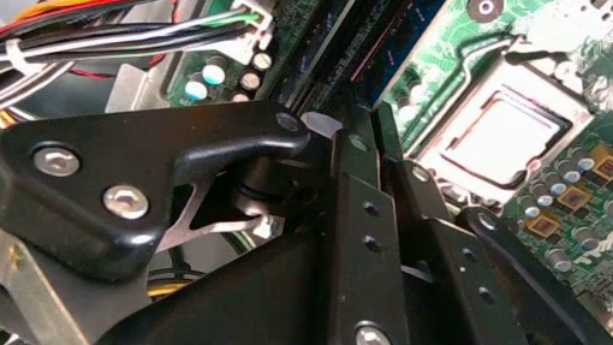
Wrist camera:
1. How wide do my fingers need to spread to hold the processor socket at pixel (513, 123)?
0.05 meters
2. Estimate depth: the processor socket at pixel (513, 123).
0.18 meters
